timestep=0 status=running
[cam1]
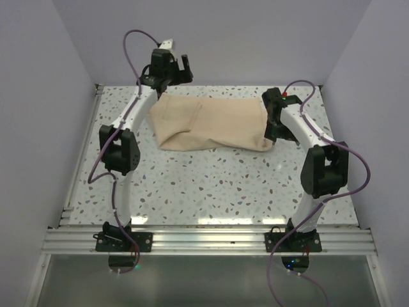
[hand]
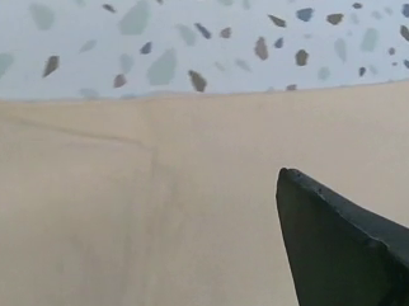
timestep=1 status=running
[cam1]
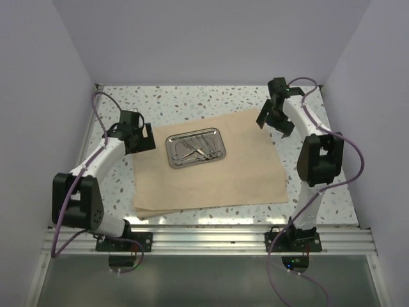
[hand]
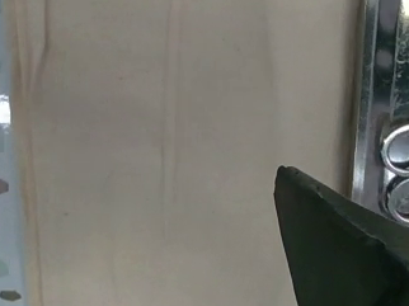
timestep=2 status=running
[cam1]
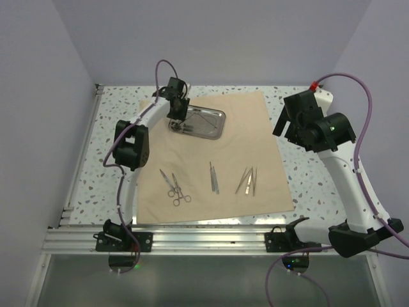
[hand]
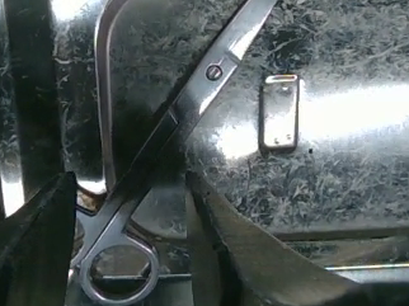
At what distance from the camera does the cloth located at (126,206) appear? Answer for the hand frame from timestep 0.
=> Approximately 13.7 inches.
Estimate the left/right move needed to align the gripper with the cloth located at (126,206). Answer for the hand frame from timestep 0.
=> 0.6 inches to the left.
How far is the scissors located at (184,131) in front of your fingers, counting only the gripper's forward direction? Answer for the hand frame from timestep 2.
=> Approximately 0.7 inches.
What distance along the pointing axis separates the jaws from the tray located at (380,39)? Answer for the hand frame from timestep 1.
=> Approximately 3.4 inches.
